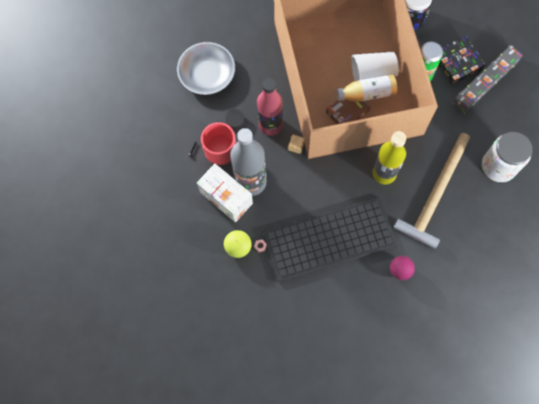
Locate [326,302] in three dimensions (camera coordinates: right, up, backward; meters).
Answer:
(0.135, -0.238, -1.662)

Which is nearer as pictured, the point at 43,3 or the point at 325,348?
the point at 325,348

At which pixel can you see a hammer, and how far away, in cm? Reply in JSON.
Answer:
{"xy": [434, 199], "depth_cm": 170.6}

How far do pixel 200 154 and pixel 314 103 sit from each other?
12.70 inches

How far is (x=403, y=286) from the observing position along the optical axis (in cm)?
167.0

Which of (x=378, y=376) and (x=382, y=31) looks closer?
(x=378, y=376)

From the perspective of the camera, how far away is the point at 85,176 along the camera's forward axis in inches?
69.58

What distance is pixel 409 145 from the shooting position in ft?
5.824

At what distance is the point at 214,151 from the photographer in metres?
1.776

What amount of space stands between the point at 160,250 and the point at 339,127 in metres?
0.524

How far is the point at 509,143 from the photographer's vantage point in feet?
5.367

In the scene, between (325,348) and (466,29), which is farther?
(466,29)

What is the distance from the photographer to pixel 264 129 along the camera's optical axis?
1762 millimetres

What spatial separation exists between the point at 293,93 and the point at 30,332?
86.7cm

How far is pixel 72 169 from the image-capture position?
1773mm

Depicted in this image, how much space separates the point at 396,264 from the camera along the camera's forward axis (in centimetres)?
163.4

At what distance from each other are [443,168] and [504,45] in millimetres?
398

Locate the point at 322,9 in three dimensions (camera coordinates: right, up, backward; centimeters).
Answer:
(14.2, 51.2, -186.5)

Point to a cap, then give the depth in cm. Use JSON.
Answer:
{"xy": [235, 119], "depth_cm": 177.9}
